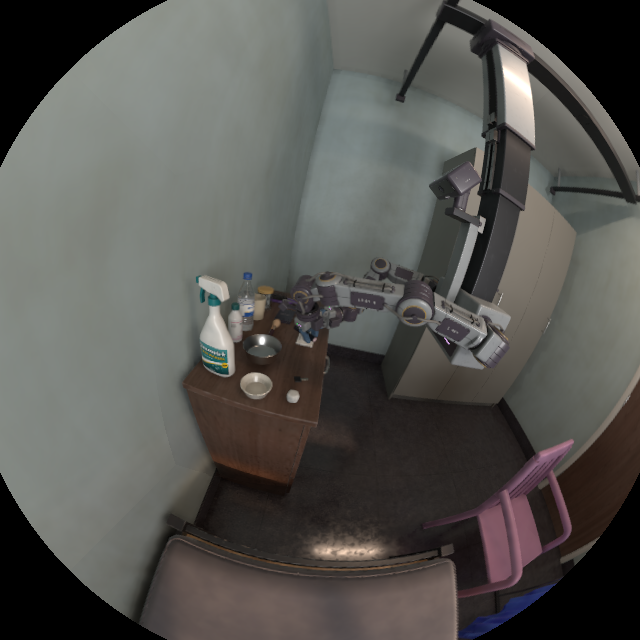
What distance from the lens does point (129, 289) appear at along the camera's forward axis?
27.1 centimetres

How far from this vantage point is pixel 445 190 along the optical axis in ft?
1.518

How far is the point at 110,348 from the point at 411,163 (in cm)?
196.8

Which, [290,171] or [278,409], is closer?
[278,409]

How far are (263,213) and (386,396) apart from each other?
1.626 m

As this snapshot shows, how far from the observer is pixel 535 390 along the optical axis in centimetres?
122.6

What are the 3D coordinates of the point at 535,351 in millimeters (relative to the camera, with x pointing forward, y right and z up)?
(1347, 2166, -317)

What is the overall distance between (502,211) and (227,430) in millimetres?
1099

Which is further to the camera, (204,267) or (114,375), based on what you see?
(204,267)

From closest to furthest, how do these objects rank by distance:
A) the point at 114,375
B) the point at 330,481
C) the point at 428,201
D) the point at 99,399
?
the point at 99,399
the point at 114,375
the point at 330,481
the point at 428,201

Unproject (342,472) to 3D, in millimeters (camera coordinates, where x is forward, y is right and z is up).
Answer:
(1028, 132, -894)

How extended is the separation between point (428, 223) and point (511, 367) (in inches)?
60.42

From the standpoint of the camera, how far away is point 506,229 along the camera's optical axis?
1.452 feet

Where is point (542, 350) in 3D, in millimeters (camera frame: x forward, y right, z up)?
(1254, 2171, -298)

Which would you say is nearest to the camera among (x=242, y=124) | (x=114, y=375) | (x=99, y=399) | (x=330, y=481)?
(x=99, y=399)

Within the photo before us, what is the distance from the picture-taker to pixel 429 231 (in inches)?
57.71

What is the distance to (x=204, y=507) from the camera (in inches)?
23.93

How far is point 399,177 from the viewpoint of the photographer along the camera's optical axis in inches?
52.45

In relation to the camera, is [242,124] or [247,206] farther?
[247,206]

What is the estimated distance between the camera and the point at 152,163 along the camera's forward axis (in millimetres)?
217

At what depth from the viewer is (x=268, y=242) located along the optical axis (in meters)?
1.031

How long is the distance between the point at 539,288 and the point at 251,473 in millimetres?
2291

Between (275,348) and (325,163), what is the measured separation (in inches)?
58.07
